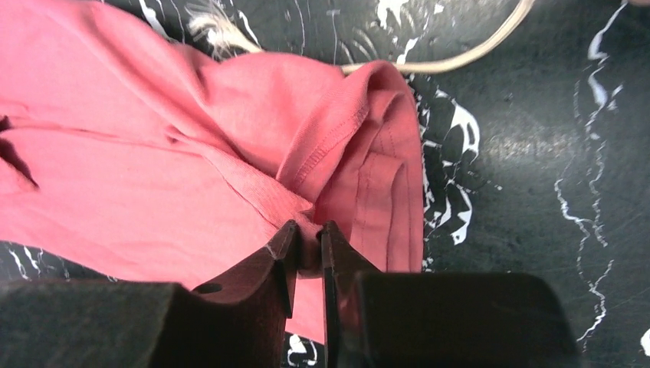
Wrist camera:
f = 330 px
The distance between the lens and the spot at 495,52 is 0.151m.
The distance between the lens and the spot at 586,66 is 0.141m.
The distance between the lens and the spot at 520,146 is 0.162m.
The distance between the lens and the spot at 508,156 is 0.165m.
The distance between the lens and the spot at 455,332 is 0.030m.
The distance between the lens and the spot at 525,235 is 0.177m.
